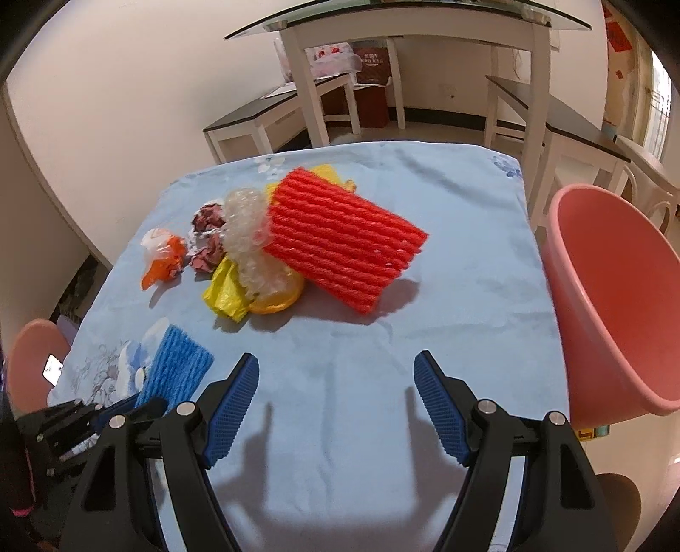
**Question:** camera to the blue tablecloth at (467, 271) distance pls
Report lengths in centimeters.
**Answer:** about 16.9 cm

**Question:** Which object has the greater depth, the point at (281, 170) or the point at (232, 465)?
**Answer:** the point at (281, 170)

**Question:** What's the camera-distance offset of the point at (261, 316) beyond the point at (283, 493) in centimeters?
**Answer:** about 7.6 cm

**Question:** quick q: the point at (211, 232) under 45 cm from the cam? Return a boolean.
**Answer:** true

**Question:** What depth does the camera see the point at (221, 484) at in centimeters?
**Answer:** about 11.4 cm

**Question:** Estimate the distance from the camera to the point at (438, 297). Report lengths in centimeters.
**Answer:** about 16.3 cm

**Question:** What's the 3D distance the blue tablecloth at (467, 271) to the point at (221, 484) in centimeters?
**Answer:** about 21.6 cm

